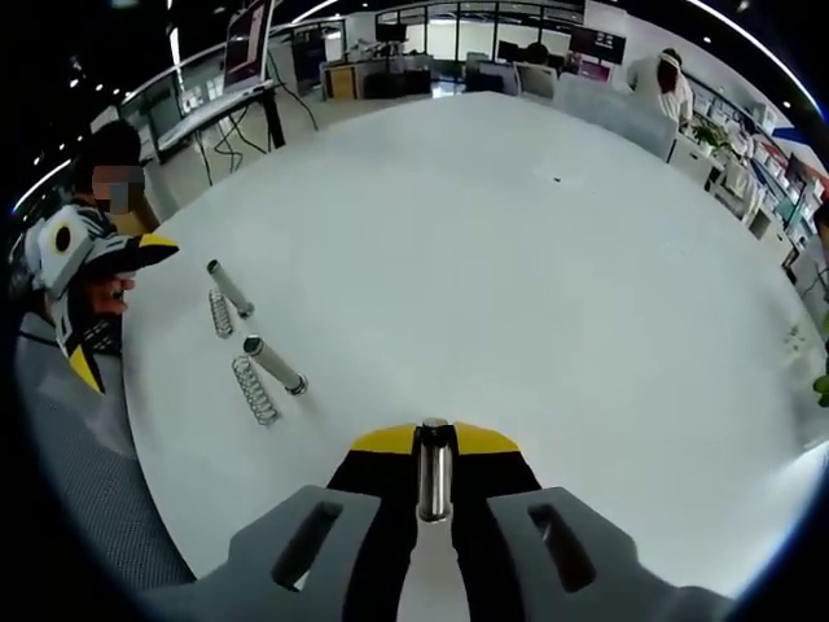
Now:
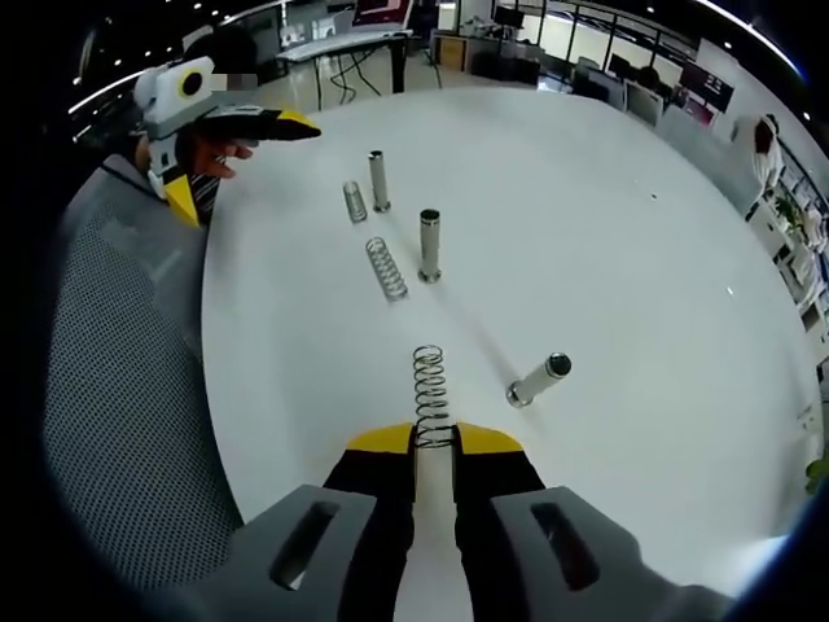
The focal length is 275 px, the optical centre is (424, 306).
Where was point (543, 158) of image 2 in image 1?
[426, 182]
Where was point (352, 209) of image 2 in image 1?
[223, 321]
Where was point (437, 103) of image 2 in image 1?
[313, 150]
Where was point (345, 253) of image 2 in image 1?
[224, 377]
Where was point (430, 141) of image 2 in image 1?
[300, 204]
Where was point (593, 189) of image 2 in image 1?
[490, 201]
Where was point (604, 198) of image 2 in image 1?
[504, 208]
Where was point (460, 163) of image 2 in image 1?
[329, 224]
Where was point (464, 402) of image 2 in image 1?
hidden
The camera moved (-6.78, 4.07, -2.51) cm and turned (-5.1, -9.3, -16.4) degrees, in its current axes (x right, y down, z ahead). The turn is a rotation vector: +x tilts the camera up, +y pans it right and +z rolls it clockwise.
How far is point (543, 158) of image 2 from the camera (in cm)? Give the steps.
In image 1: (426, 182)
Lens distortion: too large to triangulate
Depth ≈ 31.7 cm
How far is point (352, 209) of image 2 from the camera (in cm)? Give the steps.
In image 1: (223, 321)
Lens distortion: too large to triangulate
Depth ≈ 23.9 cm
